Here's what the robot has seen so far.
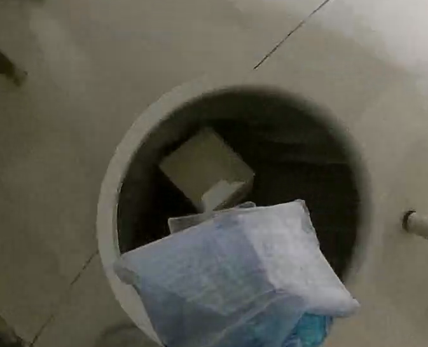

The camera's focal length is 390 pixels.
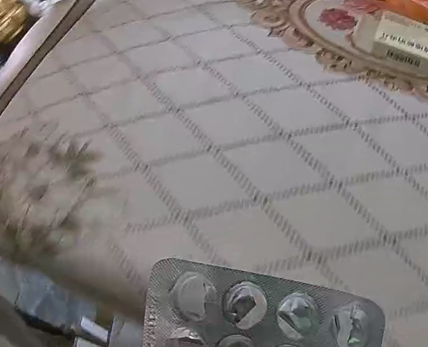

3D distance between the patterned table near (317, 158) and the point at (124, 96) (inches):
8
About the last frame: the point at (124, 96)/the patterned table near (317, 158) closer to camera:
patterned table near (317, 158)
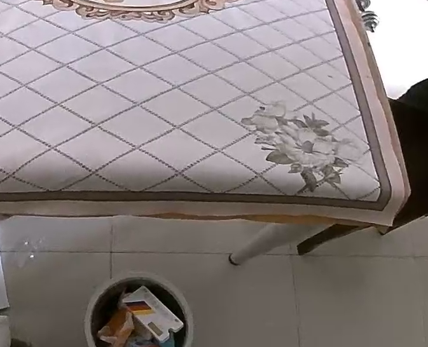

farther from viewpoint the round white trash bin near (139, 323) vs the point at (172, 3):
round white trash bin near (139, 323)
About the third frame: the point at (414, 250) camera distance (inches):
57
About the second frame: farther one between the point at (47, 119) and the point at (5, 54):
point at (5, 54)
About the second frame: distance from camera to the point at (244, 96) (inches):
14
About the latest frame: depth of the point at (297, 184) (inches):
21
